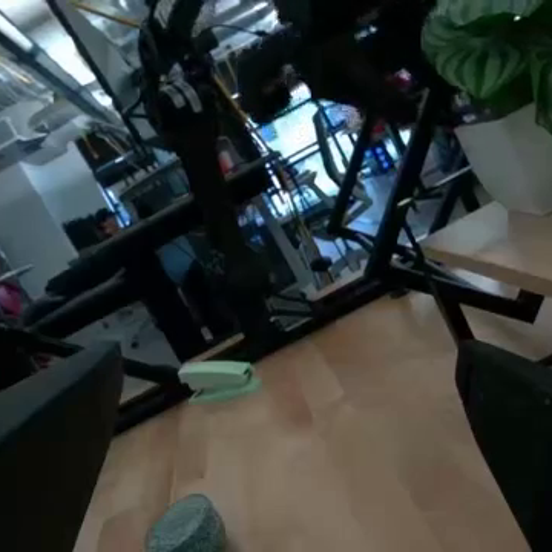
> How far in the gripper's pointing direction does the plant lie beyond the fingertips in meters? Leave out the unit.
0.192
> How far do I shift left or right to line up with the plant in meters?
0.153 to the right
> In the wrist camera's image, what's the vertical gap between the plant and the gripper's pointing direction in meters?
0.076 up
